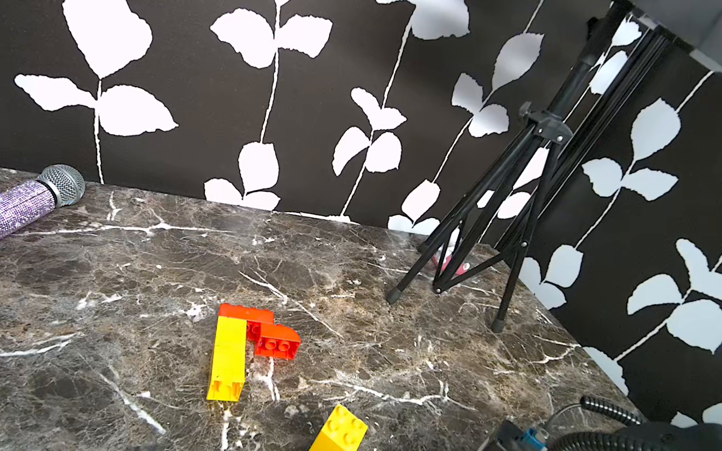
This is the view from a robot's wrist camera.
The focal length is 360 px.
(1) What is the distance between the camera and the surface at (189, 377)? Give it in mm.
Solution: 347 millimetres
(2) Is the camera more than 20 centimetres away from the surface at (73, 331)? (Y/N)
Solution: Y
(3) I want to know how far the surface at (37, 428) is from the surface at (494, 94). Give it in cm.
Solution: 79.5 centimetres
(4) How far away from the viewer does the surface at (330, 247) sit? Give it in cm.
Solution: 64.8 centimetres
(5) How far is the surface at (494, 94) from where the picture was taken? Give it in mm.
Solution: 735 millimetres
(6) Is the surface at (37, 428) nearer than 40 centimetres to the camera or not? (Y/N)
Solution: Y
